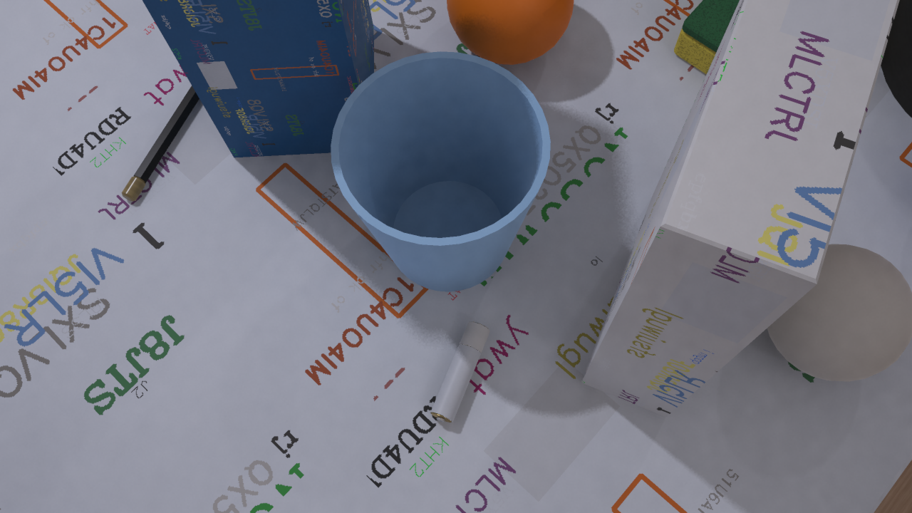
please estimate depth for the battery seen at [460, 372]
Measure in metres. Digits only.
0.356
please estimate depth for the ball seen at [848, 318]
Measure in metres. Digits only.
0.315
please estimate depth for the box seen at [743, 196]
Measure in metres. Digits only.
0.204
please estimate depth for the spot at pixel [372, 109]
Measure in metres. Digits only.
0.331
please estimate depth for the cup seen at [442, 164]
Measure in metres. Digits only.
0.385
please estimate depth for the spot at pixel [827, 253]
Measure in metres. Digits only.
0.332
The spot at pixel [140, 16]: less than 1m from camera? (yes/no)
yes
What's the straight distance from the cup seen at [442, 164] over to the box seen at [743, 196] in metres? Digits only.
0.198
